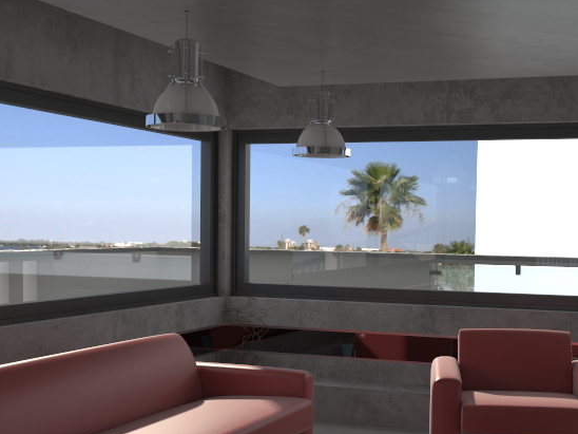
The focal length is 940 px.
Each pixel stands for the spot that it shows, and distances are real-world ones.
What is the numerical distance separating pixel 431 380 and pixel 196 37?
260cm

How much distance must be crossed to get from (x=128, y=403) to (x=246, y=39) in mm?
2177

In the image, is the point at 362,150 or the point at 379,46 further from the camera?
the point at 362,150

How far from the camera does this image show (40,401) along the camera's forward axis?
4763 mm

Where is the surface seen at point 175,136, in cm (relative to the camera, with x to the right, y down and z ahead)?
(-94, -66, 794)

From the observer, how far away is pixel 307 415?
18.9ft

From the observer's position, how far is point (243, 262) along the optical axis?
27.9ft

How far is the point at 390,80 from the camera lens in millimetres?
6651

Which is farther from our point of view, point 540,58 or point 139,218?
point 139,218

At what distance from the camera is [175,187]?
7.94 metres

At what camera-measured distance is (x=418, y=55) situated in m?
5.66

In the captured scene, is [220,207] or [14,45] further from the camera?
[220,207]

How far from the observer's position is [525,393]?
20.3 ft

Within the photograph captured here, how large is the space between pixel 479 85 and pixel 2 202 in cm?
378

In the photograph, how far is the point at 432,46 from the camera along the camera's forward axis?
5.38 metres

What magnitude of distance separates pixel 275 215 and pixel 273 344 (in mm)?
1155

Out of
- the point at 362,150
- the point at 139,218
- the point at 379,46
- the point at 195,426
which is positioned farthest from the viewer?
the point at 362,150

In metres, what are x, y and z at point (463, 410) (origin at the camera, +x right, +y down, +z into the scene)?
(1.09, 1.20, 5.71)

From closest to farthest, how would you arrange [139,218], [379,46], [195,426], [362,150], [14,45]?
[195,426] < [379,46] < [14,45] < [139,218] < [362,150]

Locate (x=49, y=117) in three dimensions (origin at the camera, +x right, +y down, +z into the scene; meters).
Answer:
(-1.59, -0.65, 6.44)

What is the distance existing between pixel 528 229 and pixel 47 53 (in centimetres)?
391

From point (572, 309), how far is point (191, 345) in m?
3.15

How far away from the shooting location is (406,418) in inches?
289
